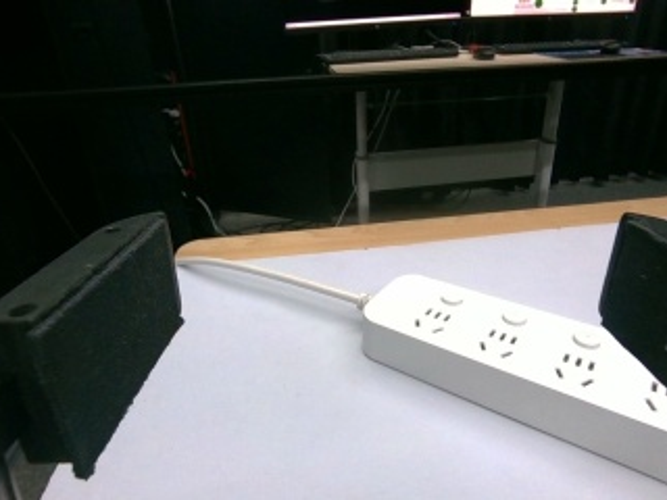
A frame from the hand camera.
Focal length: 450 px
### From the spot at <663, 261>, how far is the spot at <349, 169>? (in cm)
216.2 cm

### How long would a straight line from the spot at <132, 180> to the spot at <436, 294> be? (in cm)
133.1 cm

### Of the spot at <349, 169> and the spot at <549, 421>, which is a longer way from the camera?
the spot at <349, 169>

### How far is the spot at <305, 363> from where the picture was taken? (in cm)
30.5 cm

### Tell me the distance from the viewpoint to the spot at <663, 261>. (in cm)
7.8 cm

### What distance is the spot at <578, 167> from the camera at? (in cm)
250.2 cm

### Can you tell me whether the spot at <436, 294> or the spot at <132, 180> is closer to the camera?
the spot at <436, 294>

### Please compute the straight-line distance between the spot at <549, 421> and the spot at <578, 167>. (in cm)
266.4 cm

